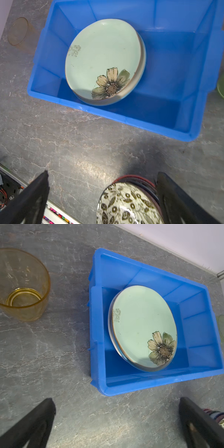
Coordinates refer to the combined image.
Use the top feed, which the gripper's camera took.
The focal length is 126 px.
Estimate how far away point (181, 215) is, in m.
0.07
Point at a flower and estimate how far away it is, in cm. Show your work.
Location: (112, 86)
Edges: (92, 97), (125, 70)
Size in pixels = sqrt((125 - 92)^2 + (97 - 70)^2) = 43 px
Real size: about 9.8 cm
Depth = focal length * real size / size in pixels = 126 * 9.8 / 43 = 28.7 cm
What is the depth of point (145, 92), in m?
0.30
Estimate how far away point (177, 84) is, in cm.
28.4
